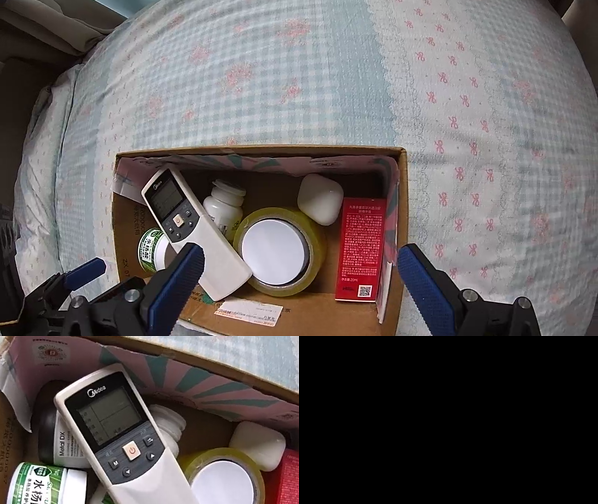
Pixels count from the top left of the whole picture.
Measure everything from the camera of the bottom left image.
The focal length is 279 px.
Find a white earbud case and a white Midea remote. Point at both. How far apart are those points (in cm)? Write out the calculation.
White earbud case: at (256, 443), depth ~ 25.9 cm
White Midea remote: at (128, 462), depth ~ 20.0 cm
Difference across the image ~ 13.1 cm
Depth difference = 25.9 - 20.0 = 5.9 cm
Straight-line distance = sqrt(difference across the image**2 + depth difference**2) = sqrt(13.1**2 + 5.9**2) = 14.4 cm
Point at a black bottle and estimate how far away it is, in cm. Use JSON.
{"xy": [53, 438], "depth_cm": 20.5}
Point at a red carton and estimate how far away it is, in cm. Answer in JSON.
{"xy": [288, 498], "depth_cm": 26.0}
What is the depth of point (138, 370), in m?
0.204
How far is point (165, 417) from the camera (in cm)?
23.7
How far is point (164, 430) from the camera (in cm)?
23.5
